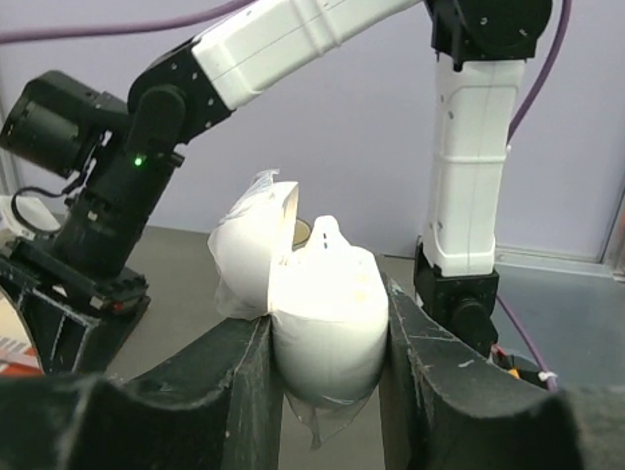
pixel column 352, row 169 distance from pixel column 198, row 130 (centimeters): 45
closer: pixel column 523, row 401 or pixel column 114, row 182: pixel column 523, row 401
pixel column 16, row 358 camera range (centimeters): 57
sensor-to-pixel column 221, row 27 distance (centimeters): 36
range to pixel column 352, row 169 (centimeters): 81
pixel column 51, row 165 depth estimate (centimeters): 39
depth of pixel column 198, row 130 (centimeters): 38
